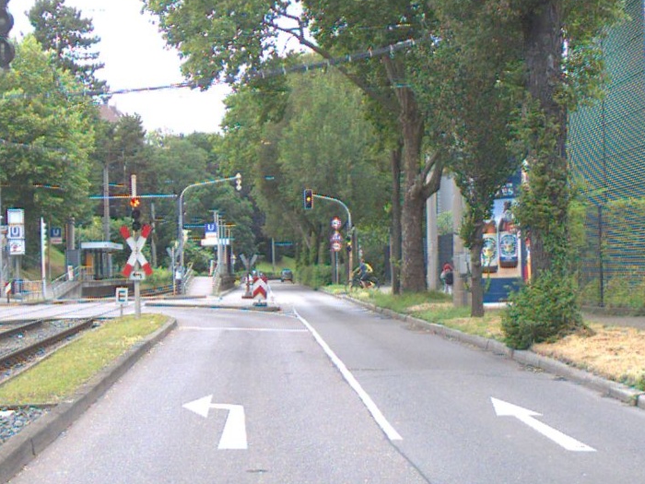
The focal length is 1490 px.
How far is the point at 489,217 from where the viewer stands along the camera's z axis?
114 ft

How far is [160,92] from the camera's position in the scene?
133 ft

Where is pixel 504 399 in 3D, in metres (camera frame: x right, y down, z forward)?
(2.11, 1.75, 17.45)

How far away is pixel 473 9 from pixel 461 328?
8945 mm

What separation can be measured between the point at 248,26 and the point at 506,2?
21.9 meters

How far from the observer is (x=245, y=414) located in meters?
15.4

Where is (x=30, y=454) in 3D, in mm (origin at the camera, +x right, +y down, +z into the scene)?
(-2272, 1574, 11485)

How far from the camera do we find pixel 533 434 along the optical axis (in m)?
13.9

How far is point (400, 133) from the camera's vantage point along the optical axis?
171 feet

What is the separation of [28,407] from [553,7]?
13480 mm

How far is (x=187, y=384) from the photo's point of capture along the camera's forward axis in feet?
62.6

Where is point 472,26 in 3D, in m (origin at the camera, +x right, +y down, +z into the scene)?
(2.60, -3.60, 26.20)

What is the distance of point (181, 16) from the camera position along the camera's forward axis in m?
46.1

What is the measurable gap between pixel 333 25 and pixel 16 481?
148ft

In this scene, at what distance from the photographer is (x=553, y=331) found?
24487 mm

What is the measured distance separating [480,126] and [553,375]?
13359 mm

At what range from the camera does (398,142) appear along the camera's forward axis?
5425cm

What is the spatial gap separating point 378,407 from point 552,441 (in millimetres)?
3365
